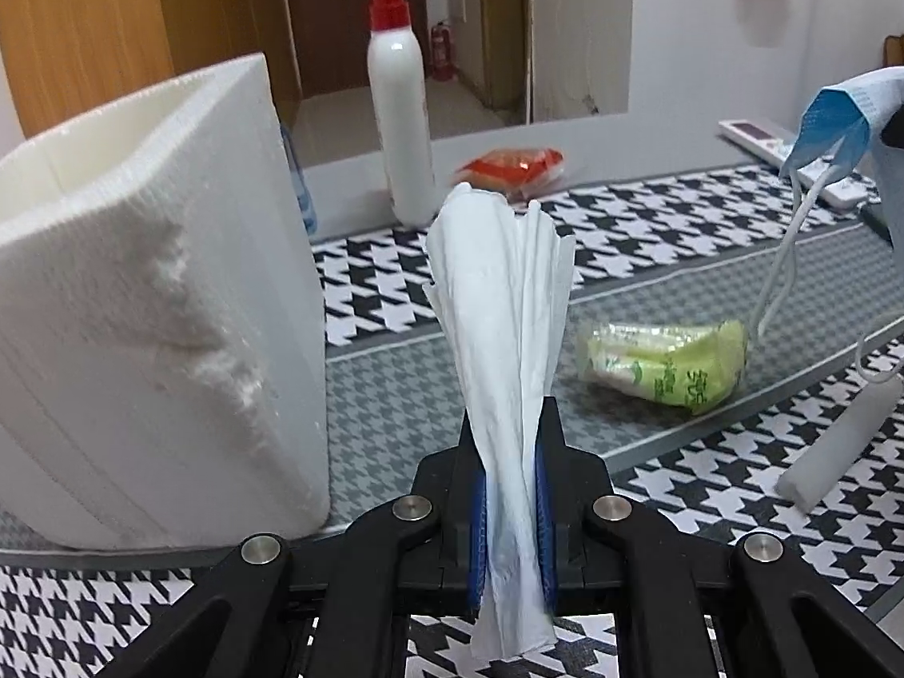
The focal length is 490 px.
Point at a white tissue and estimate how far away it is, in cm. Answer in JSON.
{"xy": [503, 267], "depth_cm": 12.6}
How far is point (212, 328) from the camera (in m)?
0.114
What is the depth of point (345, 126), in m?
2.769
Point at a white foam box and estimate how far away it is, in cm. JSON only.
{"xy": [103, 329], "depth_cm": 9.5}
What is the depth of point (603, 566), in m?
0.069
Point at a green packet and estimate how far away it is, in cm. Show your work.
Position in the image: (689, 368)
Endpoints: (661, 325), (662, 402)
Apparent span = √((662 − 661)² + (402 − 325)²) = 77 px
True span ≈ 3.6 cm
Distance from the camera = focal length × true span / apparent span = 490 × 3.6 / 77 = 22.9 cm
